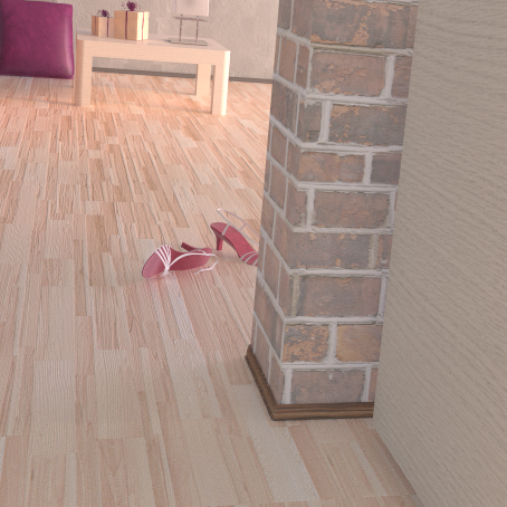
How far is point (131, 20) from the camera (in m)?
3.684
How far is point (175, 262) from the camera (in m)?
1.739
